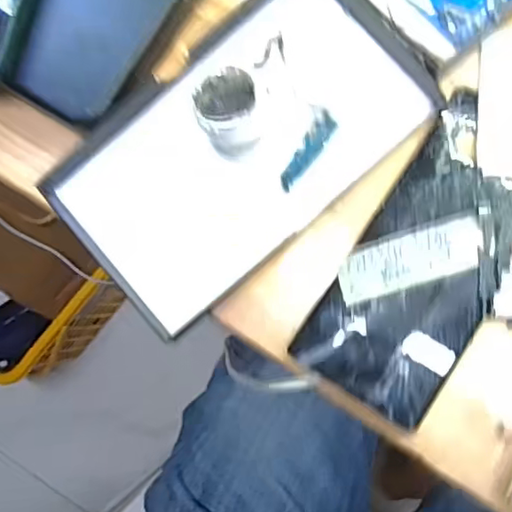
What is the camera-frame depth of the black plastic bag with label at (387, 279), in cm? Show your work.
Edges: (445, 125), (296, 362)
Actual size across the view ≈ 13.1 cm
Size in pixels = √((445 - 296)² + (362 - 125)²) = 280 px
Focal length ≈ 570 px
Depth = focal length × actual size / size in pixels = 570 × 13.1 / 280 = 26.7 cm
